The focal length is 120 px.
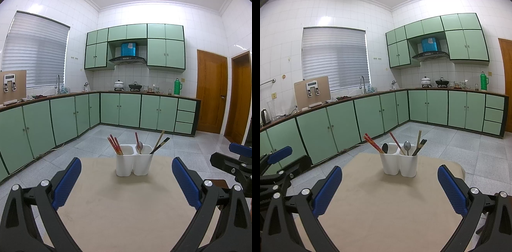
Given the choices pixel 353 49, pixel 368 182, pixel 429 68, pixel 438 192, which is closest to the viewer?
pixel 438 192

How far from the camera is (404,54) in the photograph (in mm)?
2354

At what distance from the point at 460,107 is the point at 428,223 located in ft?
6.89

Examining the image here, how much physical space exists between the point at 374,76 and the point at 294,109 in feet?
5.89

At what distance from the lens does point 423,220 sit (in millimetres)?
256

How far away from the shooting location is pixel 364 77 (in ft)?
7.58

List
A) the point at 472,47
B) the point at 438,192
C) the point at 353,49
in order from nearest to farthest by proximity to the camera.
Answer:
the point at 438,192, the point at 472,47, the point at 353,49

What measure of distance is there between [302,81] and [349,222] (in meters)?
1.69

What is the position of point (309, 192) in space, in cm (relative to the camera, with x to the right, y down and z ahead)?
(-5.4, 4.5, 6.1)

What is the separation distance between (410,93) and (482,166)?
2.02m

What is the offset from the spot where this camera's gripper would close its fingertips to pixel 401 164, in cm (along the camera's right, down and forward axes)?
(5.3, 10.6, 31.6)

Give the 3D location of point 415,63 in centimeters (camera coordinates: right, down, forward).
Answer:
(66.7, -146.6, 245.5)

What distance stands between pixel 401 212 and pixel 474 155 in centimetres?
141.5

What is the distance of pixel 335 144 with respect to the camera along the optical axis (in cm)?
156.2

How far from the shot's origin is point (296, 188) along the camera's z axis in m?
0.95

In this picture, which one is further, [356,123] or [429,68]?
[429,68]

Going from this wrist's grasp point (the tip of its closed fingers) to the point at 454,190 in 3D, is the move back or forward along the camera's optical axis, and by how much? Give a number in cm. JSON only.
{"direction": "back", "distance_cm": 5.4}

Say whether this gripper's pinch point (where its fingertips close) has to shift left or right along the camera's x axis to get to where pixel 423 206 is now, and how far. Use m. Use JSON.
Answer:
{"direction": "right", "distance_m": 0.114}

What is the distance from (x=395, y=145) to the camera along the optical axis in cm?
48.5

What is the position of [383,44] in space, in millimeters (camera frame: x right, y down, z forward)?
(-87, -2048, 2486)

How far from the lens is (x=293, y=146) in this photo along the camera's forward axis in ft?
3.66

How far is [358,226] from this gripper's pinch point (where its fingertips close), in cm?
30.3

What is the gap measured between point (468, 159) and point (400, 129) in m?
1.45

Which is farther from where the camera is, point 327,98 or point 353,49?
point 353,49

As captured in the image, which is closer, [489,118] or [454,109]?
[489,118]

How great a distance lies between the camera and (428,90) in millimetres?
2199

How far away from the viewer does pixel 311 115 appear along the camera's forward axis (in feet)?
4.14
